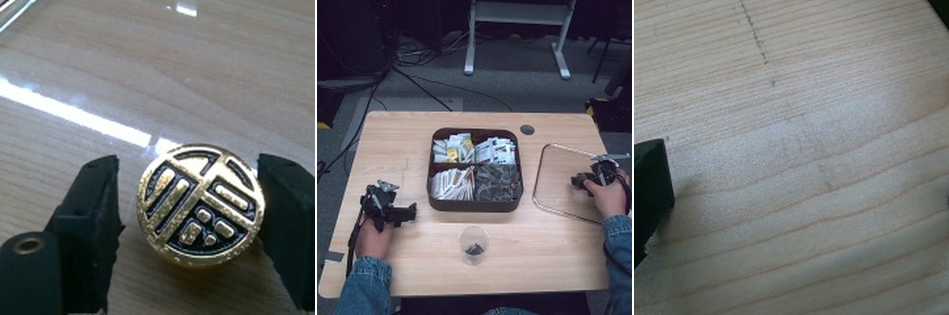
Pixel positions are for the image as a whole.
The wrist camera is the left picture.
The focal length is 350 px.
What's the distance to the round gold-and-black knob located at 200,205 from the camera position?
Approximately 0.082 meters
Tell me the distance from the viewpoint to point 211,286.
Approximately 0.109 meters
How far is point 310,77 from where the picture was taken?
Approximately 0.140 meters
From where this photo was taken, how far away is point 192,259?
Approximately 0.079 meters
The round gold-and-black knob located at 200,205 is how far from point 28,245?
Approximately 0.039 meters
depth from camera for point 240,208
Approximately 0.082 meters
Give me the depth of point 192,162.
Approximately 0.085 meters
